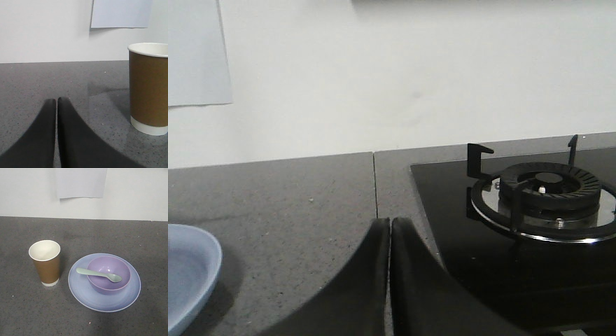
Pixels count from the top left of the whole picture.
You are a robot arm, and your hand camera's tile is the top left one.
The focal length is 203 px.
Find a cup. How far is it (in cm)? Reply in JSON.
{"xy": [156, 88], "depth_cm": 28.6}
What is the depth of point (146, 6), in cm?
65.6
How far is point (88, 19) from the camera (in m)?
0.660
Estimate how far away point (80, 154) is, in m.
0.065
